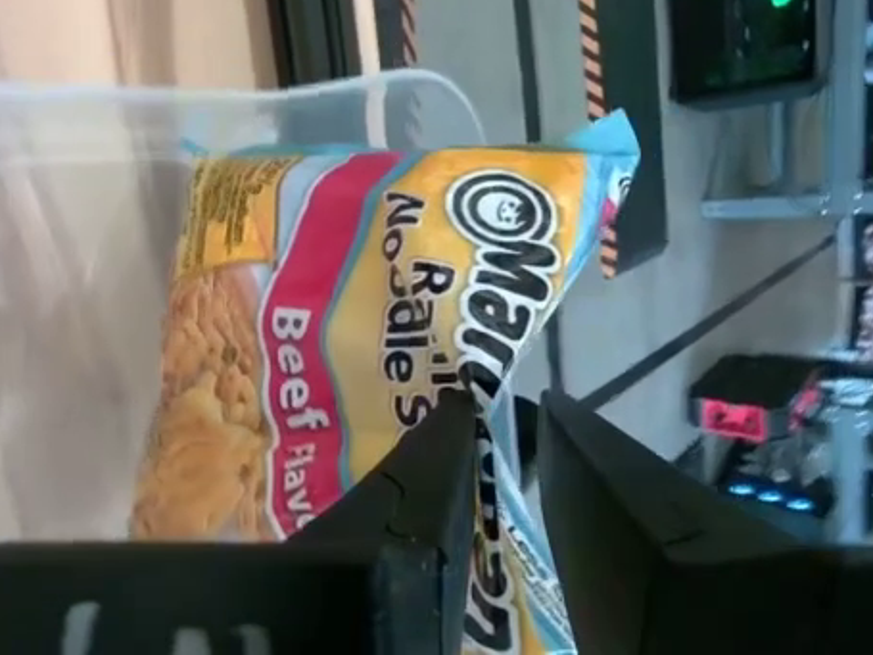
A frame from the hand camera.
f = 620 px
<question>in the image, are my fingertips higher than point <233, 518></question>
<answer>Yes.</answer>
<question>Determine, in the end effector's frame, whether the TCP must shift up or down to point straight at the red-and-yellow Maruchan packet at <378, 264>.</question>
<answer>Up.</answer>
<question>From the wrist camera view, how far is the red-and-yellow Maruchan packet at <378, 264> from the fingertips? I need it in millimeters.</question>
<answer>About 40 mm.</answer>
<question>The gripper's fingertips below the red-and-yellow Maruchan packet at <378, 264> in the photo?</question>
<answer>Yes.</answer>
